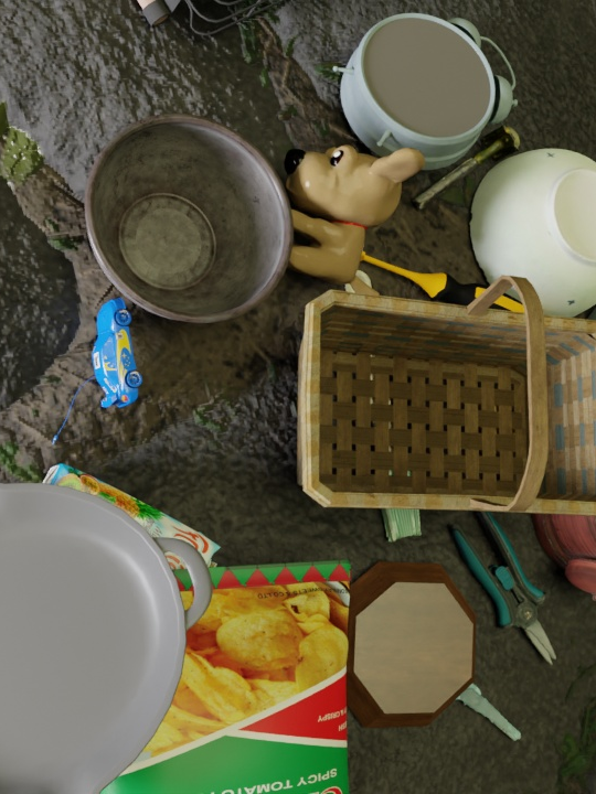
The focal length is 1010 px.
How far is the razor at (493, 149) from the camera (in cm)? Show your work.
Opposite edges: (420, 209), (516, 131)
Real size across the view ~ 10.5 cm
Size in pixels = sqrt((516 - 420)**2 + (209 - 131)**2) = 124 px
Depth = focal length * real size / size in pixels = 1010 * 10.5 / 124 = 85.5 cm
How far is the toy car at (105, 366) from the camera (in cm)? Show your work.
Opposite edges: (109, 300), (56, 443)
Real size across the view ~ 10.4 cm
Size in pixels = sqrt((109 - 56)**2 + (443 - 300)**2) = 153 px
Depth = focal length * real size / size in pixels = 1010 * 10.4 / 153 = 68.7 cm
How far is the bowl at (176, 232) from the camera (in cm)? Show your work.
Opposite edges: (84, 218), (292, 218)
Real size across the view ~ 14.6 cm
Size in pixels = 292 - 84 = 208 px
Depth = focal length * real size / size in pixels = 1010 * 14.6 / 208 = 70.9 cm
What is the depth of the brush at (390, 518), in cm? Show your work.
Opposite edges: (354, 274), (406, 537)
Real size across the view ~ 21.3 cm
Size in pixels = sqrt((406 - 354)**2 + (537 - 274)**2) = 268 px
Depth = focal length * real size / size in pixels = 1010 * 21.3 / 268 = 80.3 cm
